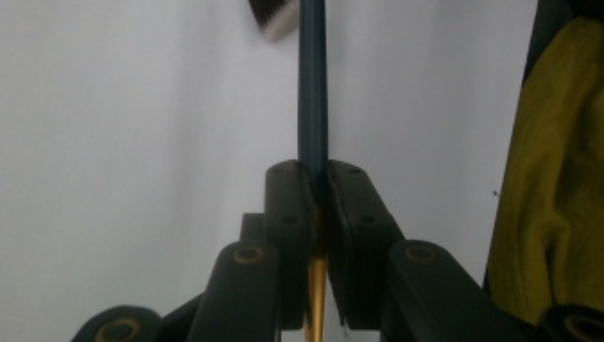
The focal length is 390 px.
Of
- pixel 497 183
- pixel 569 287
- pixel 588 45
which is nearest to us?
pixel 497 183

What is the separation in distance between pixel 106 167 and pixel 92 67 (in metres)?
0.044

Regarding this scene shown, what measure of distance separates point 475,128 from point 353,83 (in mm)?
59

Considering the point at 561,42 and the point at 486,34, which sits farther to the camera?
the point at 561,42

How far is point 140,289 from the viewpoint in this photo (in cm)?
14.9

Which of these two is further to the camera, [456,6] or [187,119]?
[456,6]

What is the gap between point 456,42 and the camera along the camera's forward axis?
185 millimetres

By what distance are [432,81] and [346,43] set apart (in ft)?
0.140

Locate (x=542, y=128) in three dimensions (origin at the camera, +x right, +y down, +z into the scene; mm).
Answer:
(151, -27, 254)

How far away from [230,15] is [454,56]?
0.104 metres

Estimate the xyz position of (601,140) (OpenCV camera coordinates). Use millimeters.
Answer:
(185, -19, 252)

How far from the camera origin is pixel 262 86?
0.168 metres

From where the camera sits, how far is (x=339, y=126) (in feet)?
0.561

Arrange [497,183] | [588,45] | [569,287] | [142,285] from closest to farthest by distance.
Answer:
1. [142,285]
2. [497,183]
3. [569,287]
4. [588,45]

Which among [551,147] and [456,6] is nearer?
[456,6]

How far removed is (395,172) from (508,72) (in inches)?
2.92

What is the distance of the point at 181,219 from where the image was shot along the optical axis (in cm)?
15.5

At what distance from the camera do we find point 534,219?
0.234 meters

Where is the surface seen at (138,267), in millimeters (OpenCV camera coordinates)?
(-65, 39, 150)

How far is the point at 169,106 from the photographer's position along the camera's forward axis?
0.161 meters

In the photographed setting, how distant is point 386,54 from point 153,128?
0.356ft

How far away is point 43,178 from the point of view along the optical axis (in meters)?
0.149

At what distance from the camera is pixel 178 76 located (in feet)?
0.536
